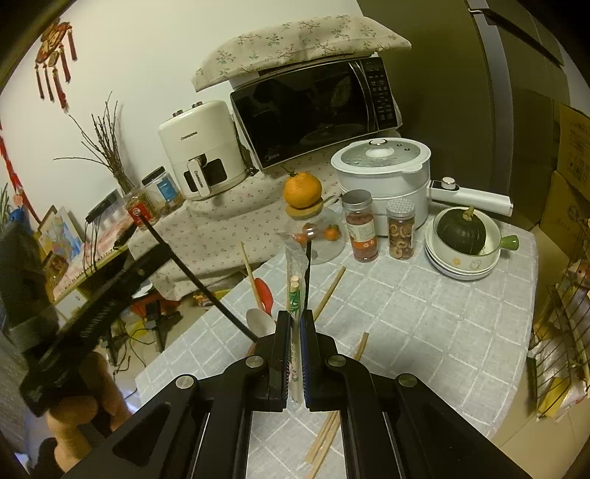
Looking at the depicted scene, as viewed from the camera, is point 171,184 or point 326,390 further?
point 171,184

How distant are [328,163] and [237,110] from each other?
32.0cm

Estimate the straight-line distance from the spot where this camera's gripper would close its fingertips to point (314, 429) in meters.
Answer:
0.260

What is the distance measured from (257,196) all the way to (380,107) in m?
0.469

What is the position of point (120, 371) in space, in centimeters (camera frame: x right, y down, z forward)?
(-88.3, 56.7, 78.0)

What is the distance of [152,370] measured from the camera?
42.5 centimetres

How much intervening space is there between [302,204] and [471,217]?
0.337 meters

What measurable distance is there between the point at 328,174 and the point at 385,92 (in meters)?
0.329

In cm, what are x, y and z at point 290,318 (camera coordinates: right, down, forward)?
(-0.3, 3.2, 11.8)

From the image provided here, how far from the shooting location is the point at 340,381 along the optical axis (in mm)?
73

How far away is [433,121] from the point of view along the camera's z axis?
58.4 cm

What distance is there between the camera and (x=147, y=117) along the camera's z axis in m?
0.643

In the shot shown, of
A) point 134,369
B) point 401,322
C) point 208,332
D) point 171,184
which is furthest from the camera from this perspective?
point 134,369

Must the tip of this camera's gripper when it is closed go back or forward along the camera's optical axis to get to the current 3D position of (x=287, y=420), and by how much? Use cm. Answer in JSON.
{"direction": "forward", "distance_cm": 16.1}

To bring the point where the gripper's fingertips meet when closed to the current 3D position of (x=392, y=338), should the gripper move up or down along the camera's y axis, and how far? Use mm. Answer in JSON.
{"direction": "down", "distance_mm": 96}

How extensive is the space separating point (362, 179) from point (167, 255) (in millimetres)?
376

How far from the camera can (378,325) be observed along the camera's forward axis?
1.195 ft

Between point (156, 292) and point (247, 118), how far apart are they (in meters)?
0.799

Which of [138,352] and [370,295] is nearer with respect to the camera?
[370,295]

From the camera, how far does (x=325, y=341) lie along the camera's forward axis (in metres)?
0.093

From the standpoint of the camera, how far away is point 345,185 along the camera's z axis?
0.475 metres

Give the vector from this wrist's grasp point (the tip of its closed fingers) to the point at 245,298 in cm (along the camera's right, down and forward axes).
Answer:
(-11.8, 5.5, 38.2)

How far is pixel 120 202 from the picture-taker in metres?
0.823

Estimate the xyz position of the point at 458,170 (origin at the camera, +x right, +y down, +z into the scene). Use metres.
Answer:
(0.558, -0.305, 0.590)

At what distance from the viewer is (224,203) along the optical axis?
0.674 m

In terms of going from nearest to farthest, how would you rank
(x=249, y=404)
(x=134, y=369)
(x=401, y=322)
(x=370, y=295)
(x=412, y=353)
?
(x=249, y=404)
(x=412, y=353)
(x=401, y=322)
(x=370, y=295)
(x=134, y=369)

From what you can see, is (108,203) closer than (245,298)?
No
